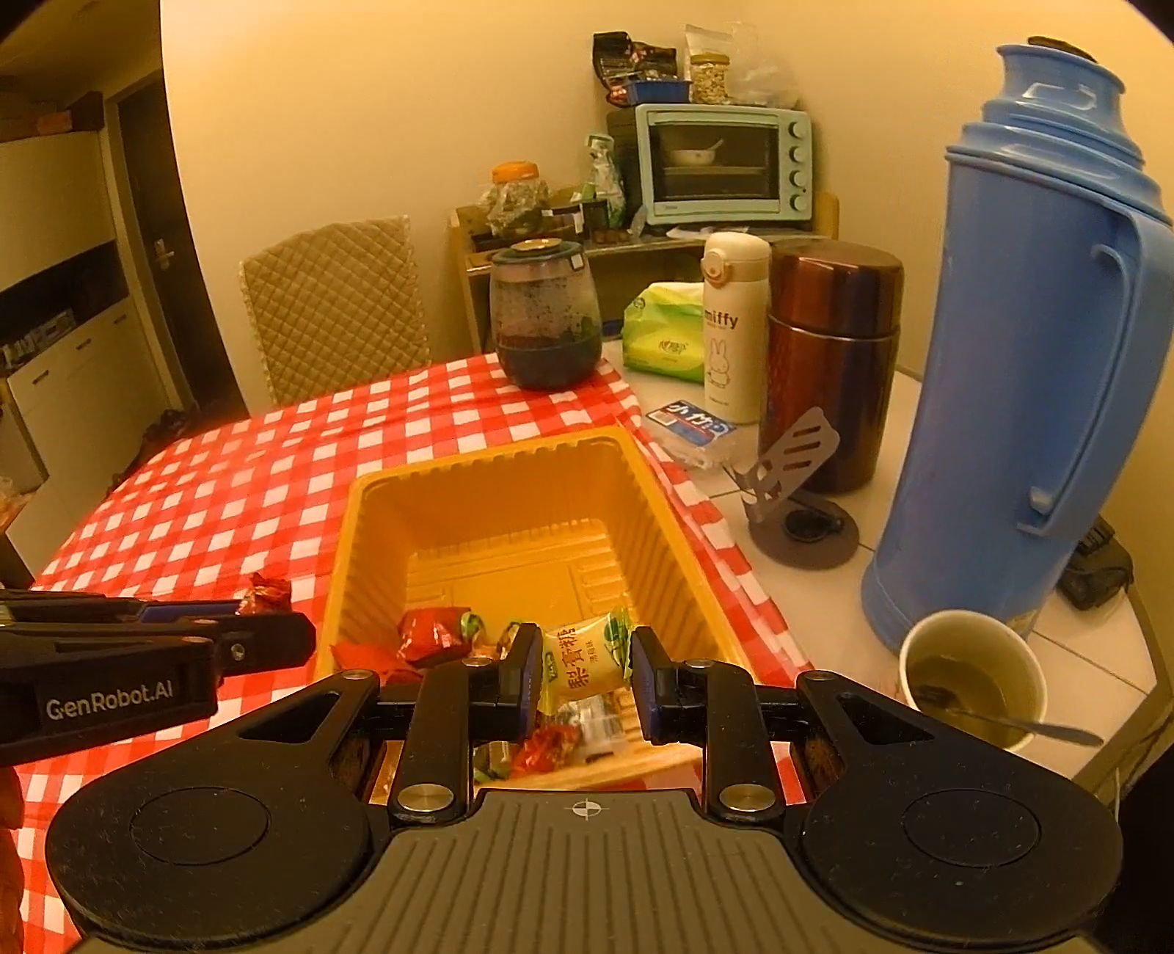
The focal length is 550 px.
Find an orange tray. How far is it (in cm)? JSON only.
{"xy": [548, 531], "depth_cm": 42.7}
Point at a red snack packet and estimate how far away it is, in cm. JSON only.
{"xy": [438, 634], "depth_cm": 30.7}
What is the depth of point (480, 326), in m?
1.122
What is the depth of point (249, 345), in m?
1.322
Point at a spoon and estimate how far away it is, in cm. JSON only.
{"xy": [935, 697], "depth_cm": 23.6}
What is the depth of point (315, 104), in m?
1.005
